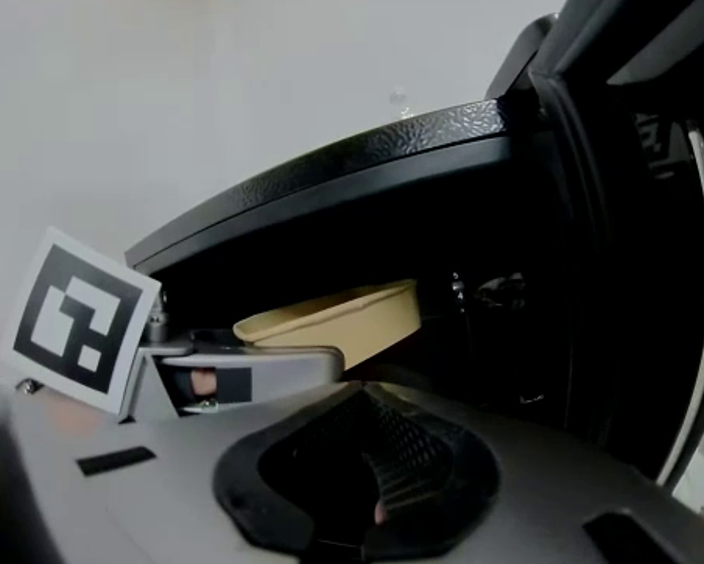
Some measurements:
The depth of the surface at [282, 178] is 0.13 meters.
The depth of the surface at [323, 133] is 0.47 meters.
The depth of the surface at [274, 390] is 0.12 meters.
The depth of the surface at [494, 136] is 0.09 meters.
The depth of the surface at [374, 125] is 0.43 meters.
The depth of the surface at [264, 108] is 0.51 meters.
